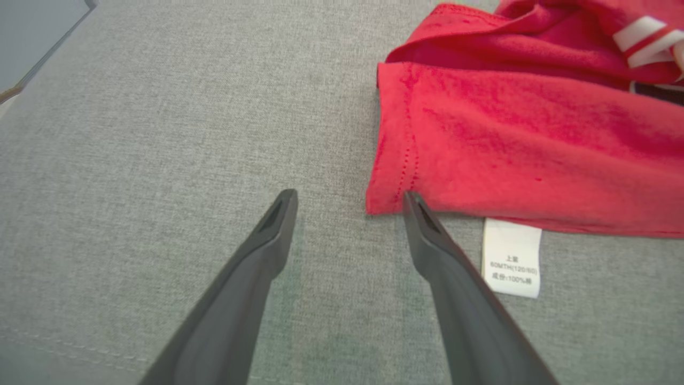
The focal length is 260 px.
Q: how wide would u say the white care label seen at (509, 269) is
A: 0.027 meters, roughly.
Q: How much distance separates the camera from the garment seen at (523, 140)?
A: About 0.108 meters from the camera.
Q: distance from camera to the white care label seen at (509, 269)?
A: It's about 0.115 meters away.
